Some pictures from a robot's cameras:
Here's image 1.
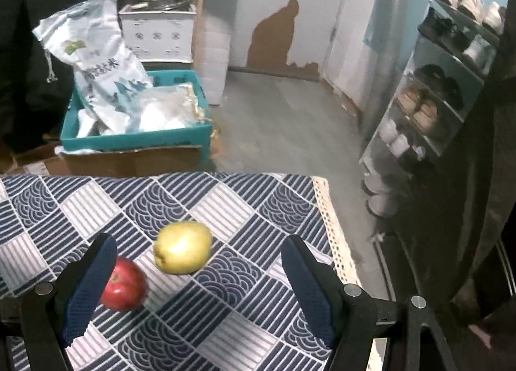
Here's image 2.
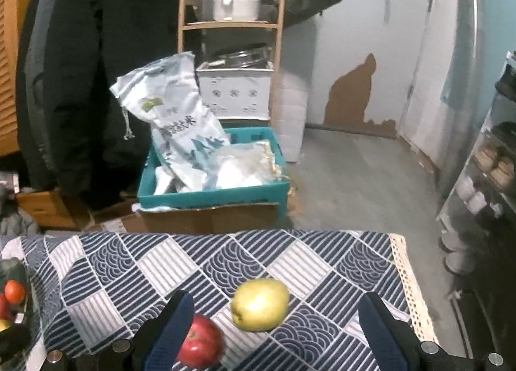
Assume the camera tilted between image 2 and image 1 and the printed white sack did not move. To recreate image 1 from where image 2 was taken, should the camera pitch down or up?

down

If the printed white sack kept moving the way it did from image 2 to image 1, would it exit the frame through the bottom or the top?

the top

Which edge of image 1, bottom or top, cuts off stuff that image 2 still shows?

top

